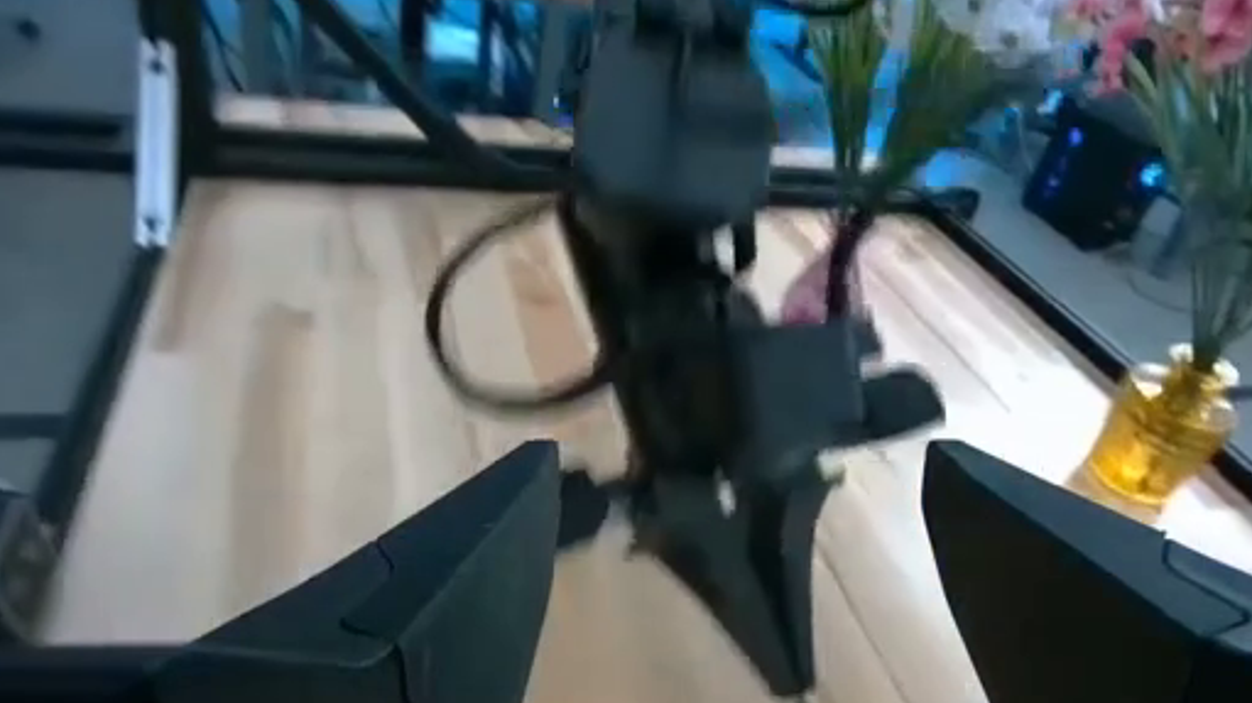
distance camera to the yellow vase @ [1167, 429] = 52.7 centimetres
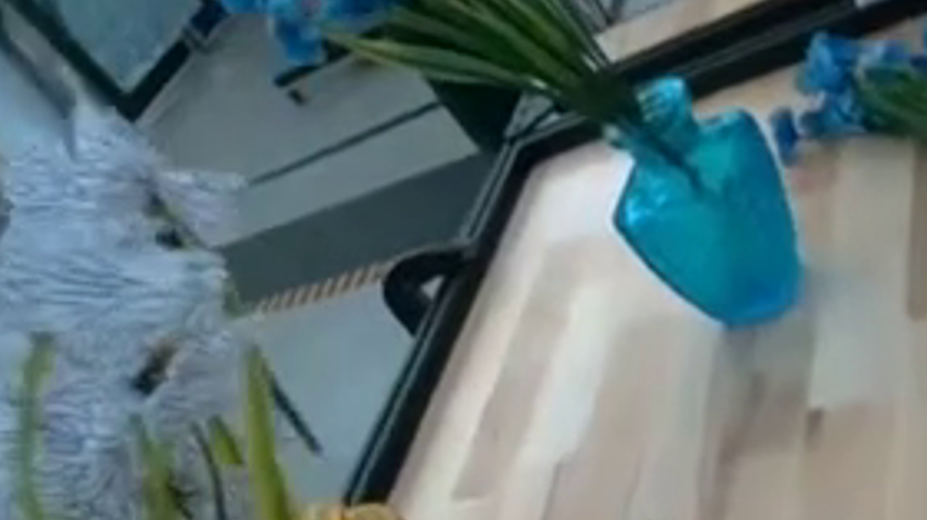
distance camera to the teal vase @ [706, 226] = 52.8 centimetres
